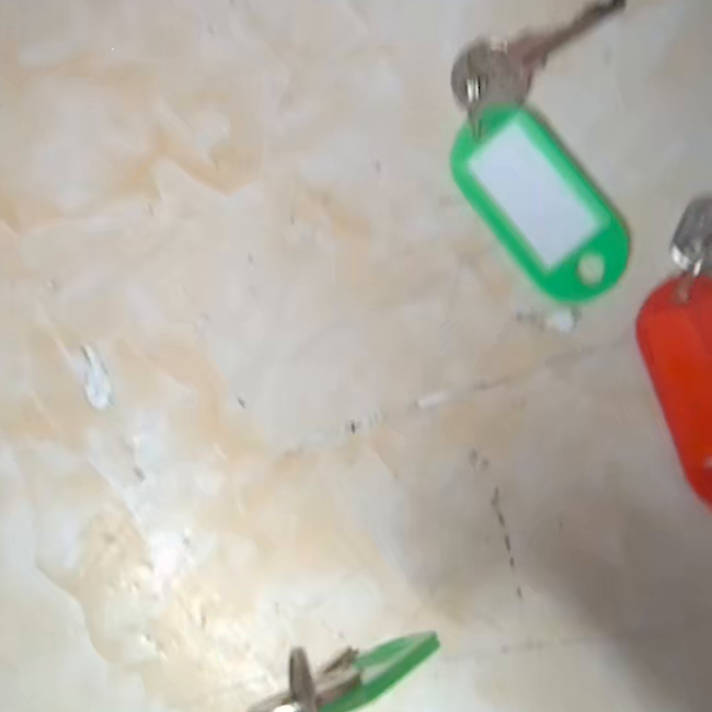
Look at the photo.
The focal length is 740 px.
Query: Depth reading at the plastic tag near x=521, y=179?
Result: 173 mm
Query: What is the true length of the plastic tag near x=521, y=179, not its size in pixels?
Result: 47 mm
